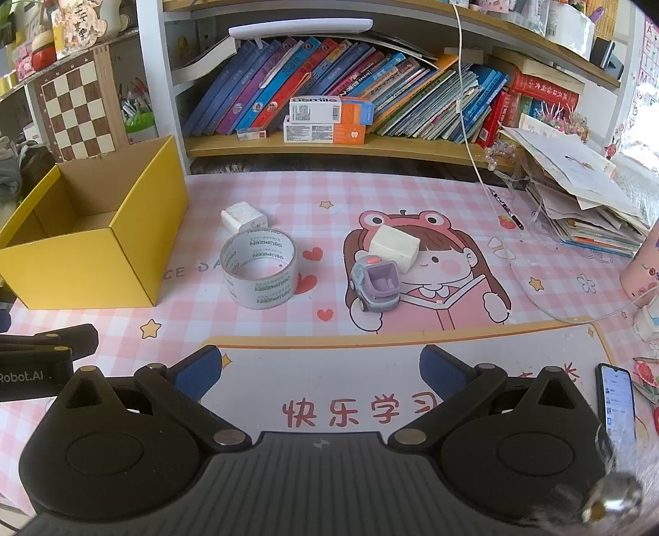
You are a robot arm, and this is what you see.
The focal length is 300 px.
**The white charger at (x=243, y=217) is how far from the camera in meters? (Use can't see it if it's out of view.)**
0.385 m

**Where in the image do you see a white block, and how far from the camera (in meters)? (Use can't see it if it's out of view.)**
(x=394, y=246), 0.349 m

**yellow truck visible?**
No

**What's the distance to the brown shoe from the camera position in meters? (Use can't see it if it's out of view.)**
can't see it

